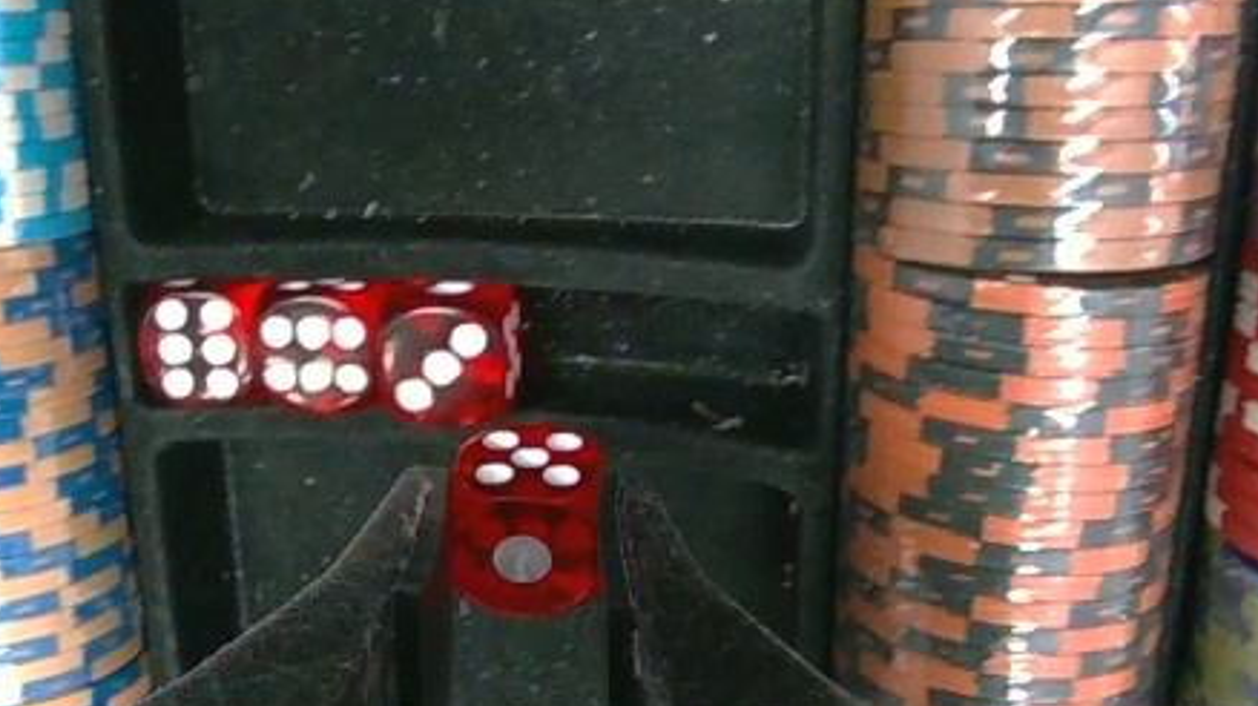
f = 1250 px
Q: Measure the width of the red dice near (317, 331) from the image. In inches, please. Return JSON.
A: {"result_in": 0.7}
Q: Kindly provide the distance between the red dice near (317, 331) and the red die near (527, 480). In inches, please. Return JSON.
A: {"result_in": 1.8}
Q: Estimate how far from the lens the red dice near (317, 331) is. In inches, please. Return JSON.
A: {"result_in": 6.7}
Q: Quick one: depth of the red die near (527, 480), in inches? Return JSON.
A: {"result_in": 5.5}
